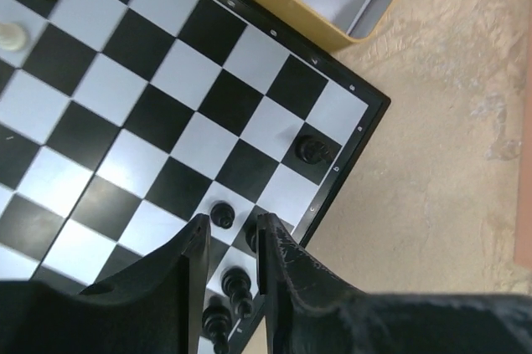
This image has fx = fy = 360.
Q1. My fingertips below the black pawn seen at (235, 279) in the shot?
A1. Nope.

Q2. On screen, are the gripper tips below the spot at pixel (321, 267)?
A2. Nope.

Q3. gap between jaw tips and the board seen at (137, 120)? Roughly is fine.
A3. The board is 105 mm away.

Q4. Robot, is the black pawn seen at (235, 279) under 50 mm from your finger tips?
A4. Nope.

